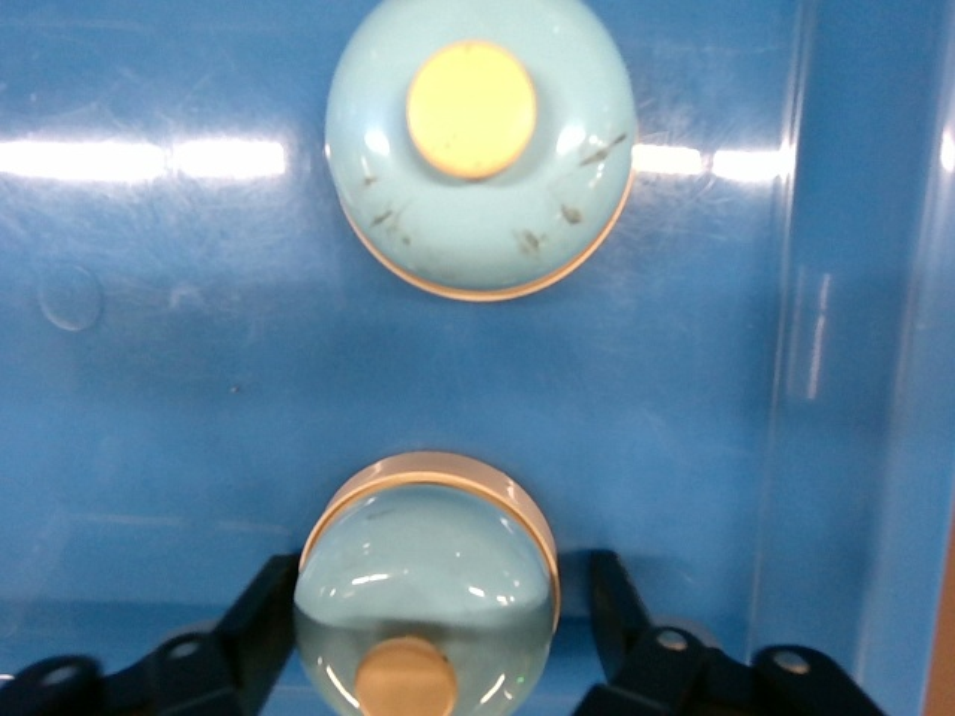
from the fingertips, is the bell seen at (429,585) under 3 cm away
Answer in JSON.
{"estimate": false}
